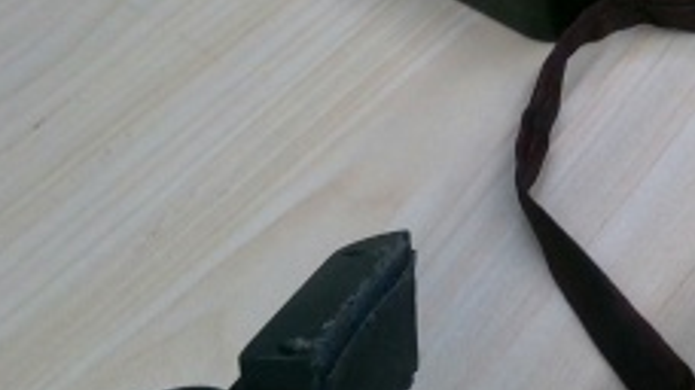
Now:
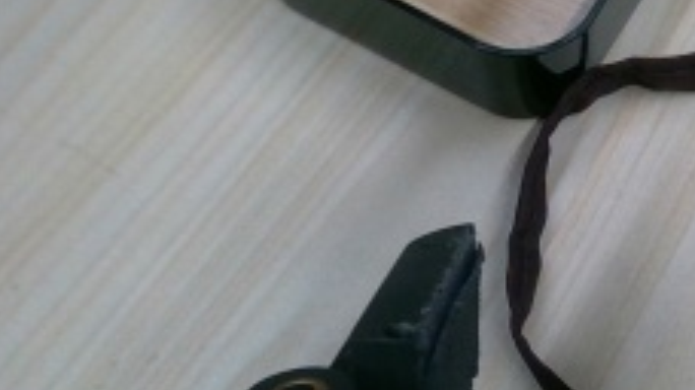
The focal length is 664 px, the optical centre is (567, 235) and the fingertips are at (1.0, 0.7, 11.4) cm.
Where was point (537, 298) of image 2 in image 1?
[542, 174]
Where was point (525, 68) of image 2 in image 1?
out of view
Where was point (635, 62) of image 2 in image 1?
out of view
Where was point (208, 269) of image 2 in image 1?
[278, 133]
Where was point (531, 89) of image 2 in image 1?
[554, 7]
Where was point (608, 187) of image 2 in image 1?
[613, 98]
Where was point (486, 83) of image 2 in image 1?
[520, 6]
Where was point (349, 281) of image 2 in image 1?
[388, 150]
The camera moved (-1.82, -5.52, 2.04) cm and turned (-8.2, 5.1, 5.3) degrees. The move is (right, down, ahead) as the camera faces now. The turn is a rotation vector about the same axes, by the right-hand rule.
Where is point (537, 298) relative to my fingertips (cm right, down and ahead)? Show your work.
Match in image 1: (542, 174)
Lens distortion: small
Without the rotation = (542, 174) rotated by (8.2, -5.1, -5.3) degrees = (471, 81)
Parallax in y = 81 - 298 = -217 px
Pixels from centre = 81 - 235 = -154 px
Depth = (focal length × move down - pixels from centre × move ahead) / parallax = (664 × (-5.52) - (-154) × 2.04) / (-217) = (-3665.28 - (-314.16)) / (-217) = -3351.12 / (-217) = 15.4 cm
Right of the camera = (x - centre x) × depth / focal length = (537 - 567) × 15.4 / 664 = -0.7 cm
Down from the camera = (y - centre y) × depth / focal length = (298 - 235) × 15.4 / 664 = 1.5 cm
Offset = (right, down, depth) - fingertips = (-0.7, 1.5, 15.4) - (1.0, 0.7, 11.4) = (-1.7, 0.8, 4.0) cm
Between the fingers? no
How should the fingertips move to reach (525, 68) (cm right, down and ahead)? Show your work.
Match in image 1: out of view, so can't triangulate
Depth by eye ≈ 14.7 cm
Right of the camera = (x - centre x) × depth / focal length = (525 - 567) × 14.7 / 664 = -0.9 cm
Down from the camera = (y - centre y) × depth / focal length = (68 - 235) × 14.7 / 664 = -3.7 cm
Offset = (right, down, depth) - fingertips = (-0.9, -3.7, 14.7) - (1.0, 0.7, 11.4) = (-1.9, -4.4, 3.3) cm
Between the fingers? no
